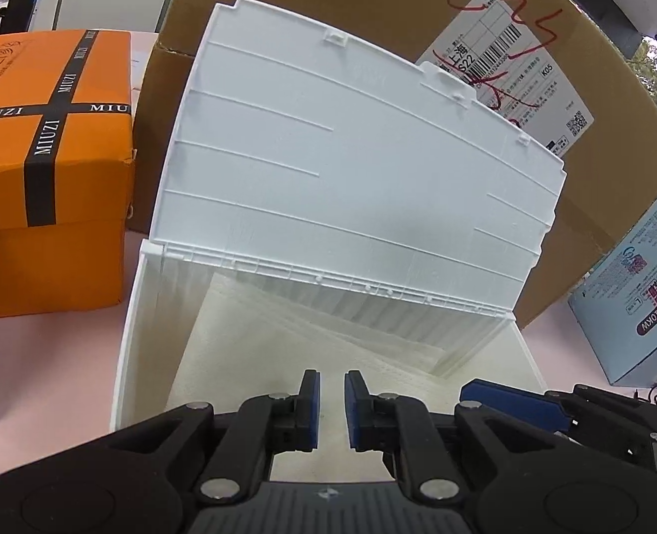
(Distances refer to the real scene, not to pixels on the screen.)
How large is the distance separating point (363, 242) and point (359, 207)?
0.02 meters

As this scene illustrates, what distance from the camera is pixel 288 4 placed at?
0.16 m

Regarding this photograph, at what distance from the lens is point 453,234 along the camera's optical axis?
176mm

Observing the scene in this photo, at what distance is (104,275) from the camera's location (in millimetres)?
182

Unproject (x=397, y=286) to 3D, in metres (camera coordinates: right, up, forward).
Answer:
(0.033, -0.009, 0.179)

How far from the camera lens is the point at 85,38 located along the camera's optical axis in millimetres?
247

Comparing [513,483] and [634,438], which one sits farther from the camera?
[634,438]

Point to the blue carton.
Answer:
[653, 285]

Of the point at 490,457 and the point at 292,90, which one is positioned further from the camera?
the point at 292,90

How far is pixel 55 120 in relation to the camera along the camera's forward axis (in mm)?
142

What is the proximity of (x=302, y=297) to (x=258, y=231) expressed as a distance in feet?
0.12

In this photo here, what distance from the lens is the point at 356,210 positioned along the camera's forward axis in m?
0.16

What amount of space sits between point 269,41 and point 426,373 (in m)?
0.20

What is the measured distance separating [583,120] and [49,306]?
1.203ft

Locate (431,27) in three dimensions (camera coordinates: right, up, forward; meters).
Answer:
(0.056, 0.132, 0.169)

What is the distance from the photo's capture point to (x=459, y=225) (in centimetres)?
17.5

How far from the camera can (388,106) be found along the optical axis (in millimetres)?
146
